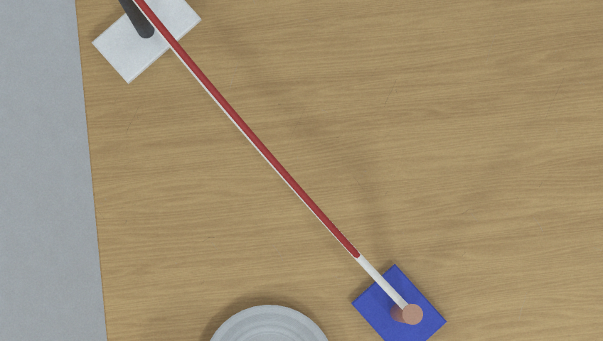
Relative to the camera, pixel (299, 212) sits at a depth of 1.68 metres.
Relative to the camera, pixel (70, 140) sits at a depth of 2.62 metres.
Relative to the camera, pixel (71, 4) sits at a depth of 2.64 metres.
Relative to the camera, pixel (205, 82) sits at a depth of 1.45 metres.
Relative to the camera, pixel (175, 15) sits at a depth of 1.68 metres.
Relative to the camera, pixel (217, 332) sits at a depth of 1.64 metres.
